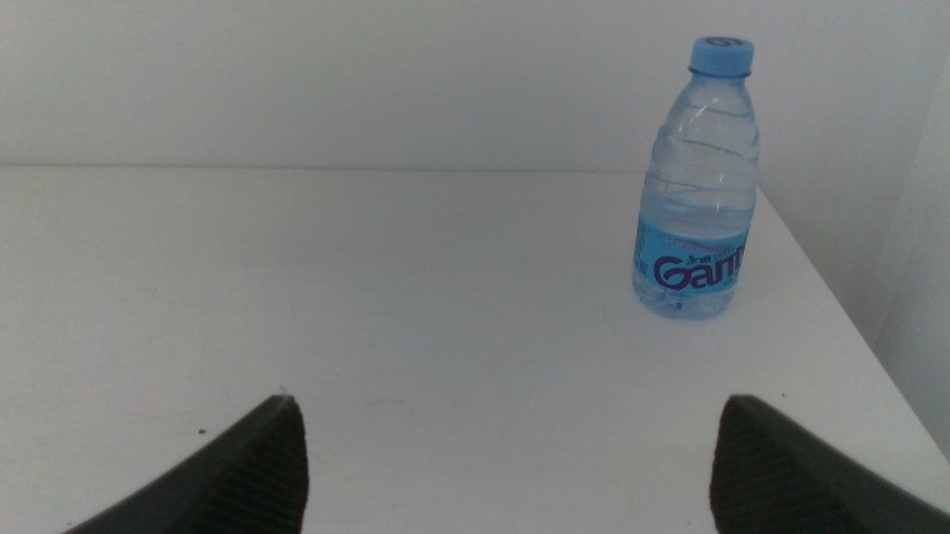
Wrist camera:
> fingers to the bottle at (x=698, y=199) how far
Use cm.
30.8
